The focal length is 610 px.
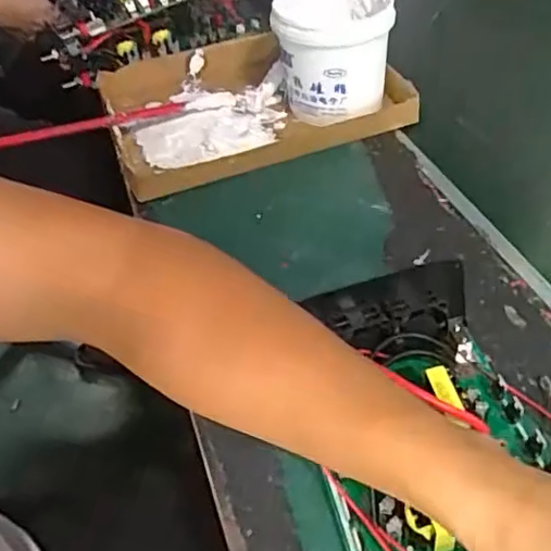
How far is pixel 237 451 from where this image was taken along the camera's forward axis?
1.343ft

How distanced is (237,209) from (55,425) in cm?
89.8

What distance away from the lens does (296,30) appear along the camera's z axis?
580 millimetres

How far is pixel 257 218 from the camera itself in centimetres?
56.8

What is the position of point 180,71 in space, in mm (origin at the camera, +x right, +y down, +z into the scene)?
(-117, -257, 762)

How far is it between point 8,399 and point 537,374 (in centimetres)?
120.4

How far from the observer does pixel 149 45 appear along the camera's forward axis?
79.6 centimetres

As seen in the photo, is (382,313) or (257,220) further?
(257,220)

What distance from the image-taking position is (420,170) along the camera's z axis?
59.2 cm

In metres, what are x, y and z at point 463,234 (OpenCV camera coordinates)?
(0.164, -0.036, 0.519)

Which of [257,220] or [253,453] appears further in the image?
[257,220]

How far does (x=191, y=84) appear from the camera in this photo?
0.741 metres

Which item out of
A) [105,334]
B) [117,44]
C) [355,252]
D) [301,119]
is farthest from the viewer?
[117,44]

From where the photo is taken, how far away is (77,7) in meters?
0.731

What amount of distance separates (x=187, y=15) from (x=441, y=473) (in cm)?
76.5

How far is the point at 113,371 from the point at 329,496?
105.8 cm

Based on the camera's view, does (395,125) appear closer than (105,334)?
No

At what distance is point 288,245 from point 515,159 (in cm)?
162.9

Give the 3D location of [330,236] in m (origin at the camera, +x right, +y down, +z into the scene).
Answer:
(0.050, -0.036, 0.541)

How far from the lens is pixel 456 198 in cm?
55.3

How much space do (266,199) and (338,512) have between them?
0.309m

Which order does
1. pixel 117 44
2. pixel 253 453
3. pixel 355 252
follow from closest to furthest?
pixel 253 453 < pixel 355 252 < pixel 117 44

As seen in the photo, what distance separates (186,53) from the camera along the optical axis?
750 mm
